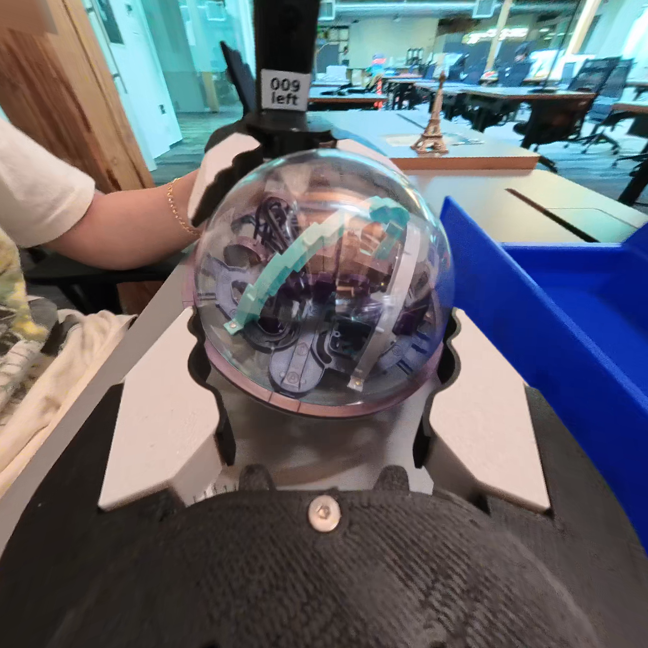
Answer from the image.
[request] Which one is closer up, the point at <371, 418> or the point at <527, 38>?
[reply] The point at <371, 418> is in front.
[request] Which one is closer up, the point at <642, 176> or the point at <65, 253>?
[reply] The point at <65, 253> is in front.
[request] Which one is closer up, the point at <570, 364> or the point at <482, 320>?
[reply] The point at <570, 364> is in front.
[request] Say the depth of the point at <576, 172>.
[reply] Somewhere near 3.173 meters.
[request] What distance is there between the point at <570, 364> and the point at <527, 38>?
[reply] Approximately 7.533 meters.
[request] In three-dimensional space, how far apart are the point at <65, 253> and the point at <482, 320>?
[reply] Approximately 0.477 meters.
